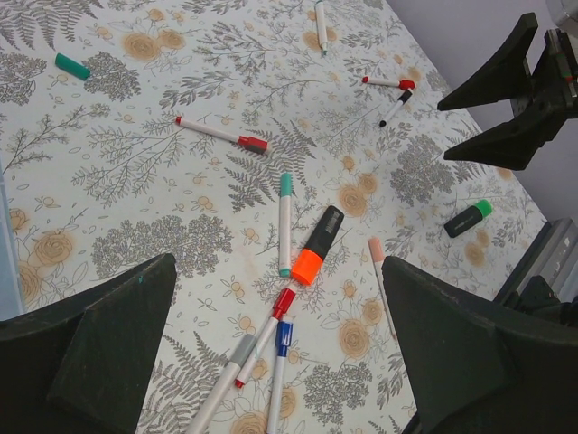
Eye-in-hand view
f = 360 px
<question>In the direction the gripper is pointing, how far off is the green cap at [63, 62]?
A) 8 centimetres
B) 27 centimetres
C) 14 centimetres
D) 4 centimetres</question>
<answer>B</answer>
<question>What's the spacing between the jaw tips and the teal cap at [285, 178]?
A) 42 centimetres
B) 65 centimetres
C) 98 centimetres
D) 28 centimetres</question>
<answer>D</answer>
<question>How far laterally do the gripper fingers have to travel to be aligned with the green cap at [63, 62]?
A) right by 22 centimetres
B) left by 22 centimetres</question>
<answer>B</answer>
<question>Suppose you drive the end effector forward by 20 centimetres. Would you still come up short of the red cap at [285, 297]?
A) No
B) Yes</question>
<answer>A</answer>
